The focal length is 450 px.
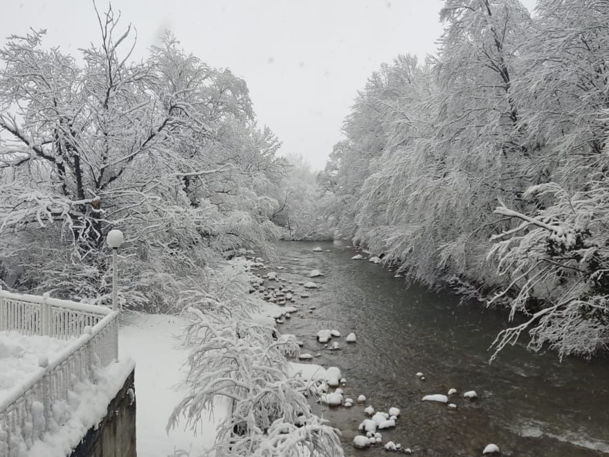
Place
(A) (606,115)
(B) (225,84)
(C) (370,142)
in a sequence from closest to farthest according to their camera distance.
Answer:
1. (A) (606,115)
2. (B) (225,84)
3. (C) (370,142)

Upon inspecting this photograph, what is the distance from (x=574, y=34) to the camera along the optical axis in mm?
12110

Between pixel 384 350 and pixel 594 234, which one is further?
pixel 384 350

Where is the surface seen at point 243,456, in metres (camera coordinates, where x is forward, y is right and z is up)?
(6.40, -0.85, -3.20)

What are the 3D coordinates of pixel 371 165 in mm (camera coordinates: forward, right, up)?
(25474, 3790, 3580)

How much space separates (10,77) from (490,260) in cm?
1574

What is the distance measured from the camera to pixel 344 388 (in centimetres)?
1103

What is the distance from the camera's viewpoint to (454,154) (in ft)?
52.7

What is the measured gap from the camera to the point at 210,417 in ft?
26.0

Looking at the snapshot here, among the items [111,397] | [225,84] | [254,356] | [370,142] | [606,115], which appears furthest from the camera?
[370,142]

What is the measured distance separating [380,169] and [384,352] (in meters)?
13.8

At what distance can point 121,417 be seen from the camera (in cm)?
678

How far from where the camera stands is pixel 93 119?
42.7 ft

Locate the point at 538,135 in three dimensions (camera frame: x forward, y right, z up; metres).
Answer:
(14.29, 7.53, 2.99)

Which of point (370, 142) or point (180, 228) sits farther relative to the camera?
point (370, 142)

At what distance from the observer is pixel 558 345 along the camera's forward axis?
12.1 m

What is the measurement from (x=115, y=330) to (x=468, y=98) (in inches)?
549

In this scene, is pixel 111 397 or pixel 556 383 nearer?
pixel 111 397

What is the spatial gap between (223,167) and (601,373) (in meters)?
11.9

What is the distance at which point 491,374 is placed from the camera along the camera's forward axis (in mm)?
11230

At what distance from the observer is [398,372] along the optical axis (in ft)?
38.6

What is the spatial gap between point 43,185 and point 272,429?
33.6 ft

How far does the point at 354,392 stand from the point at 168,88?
528 inches
